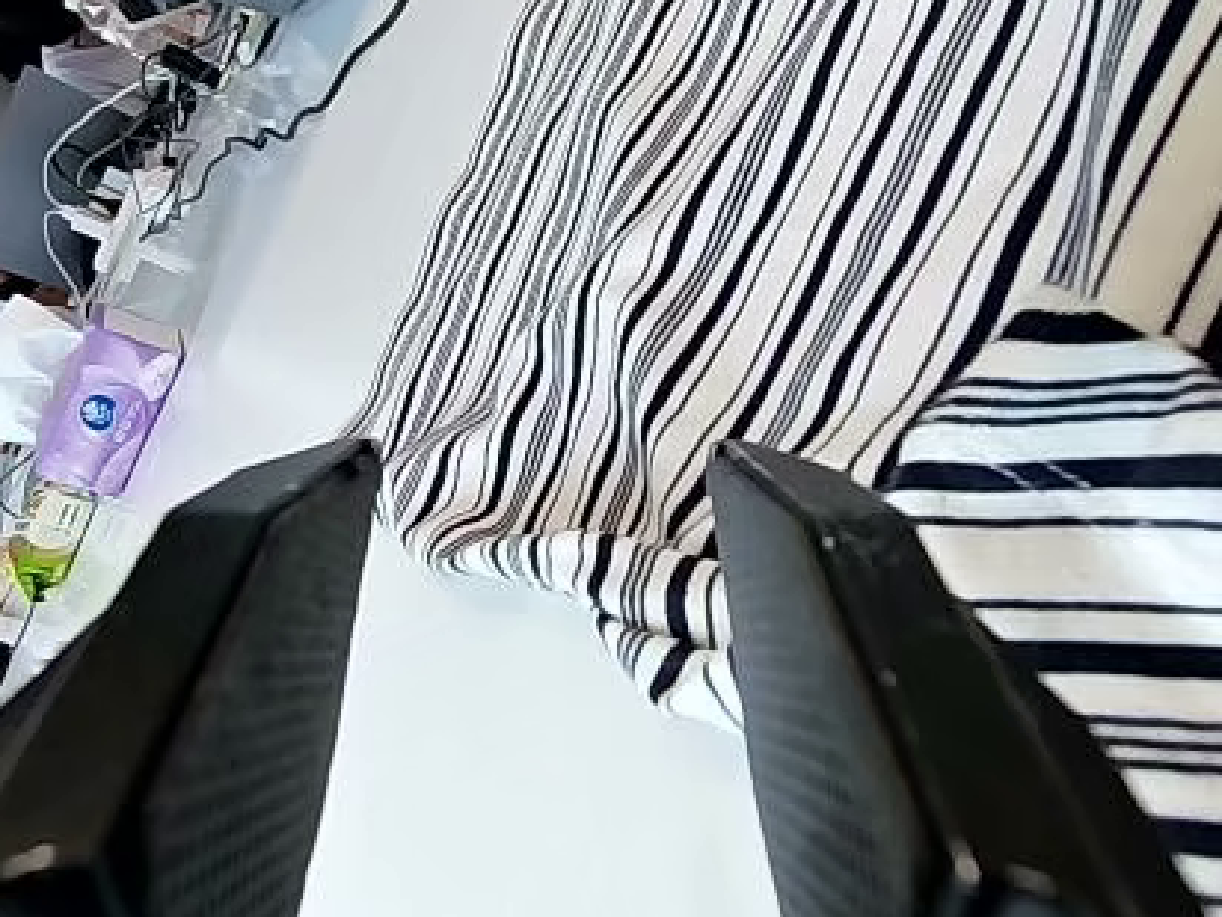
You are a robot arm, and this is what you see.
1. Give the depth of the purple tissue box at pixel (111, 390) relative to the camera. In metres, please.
0.671 metres.
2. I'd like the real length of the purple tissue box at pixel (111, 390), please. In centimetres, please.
13.6 centimetres.
